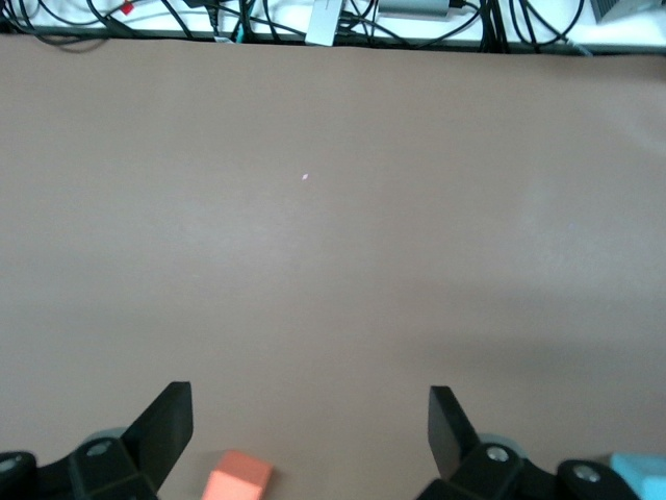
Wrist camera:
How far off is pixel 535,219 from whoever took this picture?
21.0 inches
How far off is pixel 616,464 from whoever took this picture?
19.9 inches
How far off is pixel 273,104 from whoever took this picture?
22.2 inches
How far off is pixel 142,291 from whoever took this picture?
22.7 inches
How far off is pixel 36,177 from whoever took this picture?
23.2 inches
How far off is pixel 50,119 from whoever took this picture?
23.2 inches
